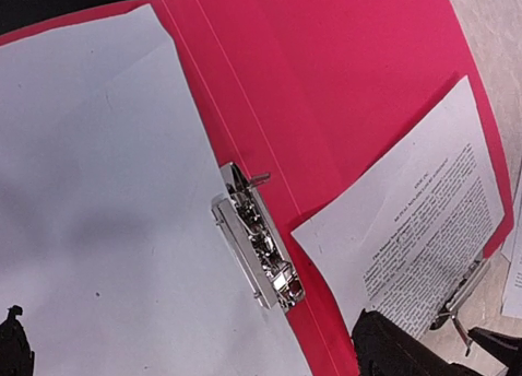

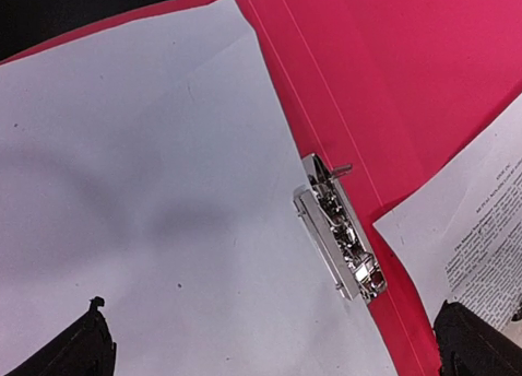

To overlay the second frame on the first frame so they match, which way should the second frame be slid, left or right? Left.
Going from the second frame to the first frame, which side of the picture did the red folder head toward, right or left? Left.
